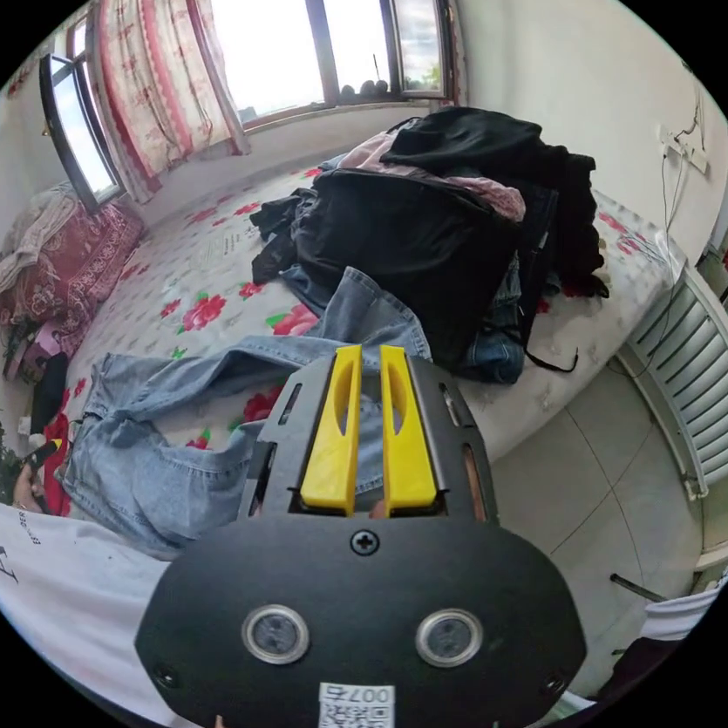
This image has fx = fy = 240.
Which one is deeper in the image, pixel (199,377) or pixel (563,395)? Pixel (199,377).
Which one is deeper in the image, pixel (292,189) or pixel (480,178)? Pixel (292,189).
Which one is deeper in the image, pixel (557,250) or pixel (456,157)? Pixel (557,250).
